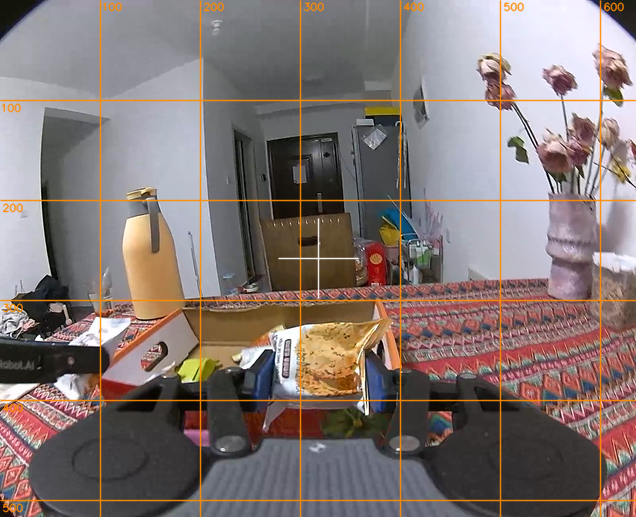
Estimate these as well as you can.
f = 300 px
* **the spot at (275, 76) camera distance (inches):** 121
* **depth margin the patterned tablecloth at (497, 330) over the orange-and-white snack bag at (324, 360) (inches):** 11
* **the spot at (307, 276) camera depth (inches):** 49
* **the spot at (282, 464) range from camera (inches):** 2
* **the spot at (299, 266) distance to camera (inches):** 49
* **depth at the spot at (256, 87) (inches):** 132
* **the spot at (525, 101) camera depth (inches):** 27
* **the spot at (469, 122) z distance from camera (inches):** 47
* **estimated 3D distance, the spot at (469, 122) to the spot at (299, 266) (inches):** 44
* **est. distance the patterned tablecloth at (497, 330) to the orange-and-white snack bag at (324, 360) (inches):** 16
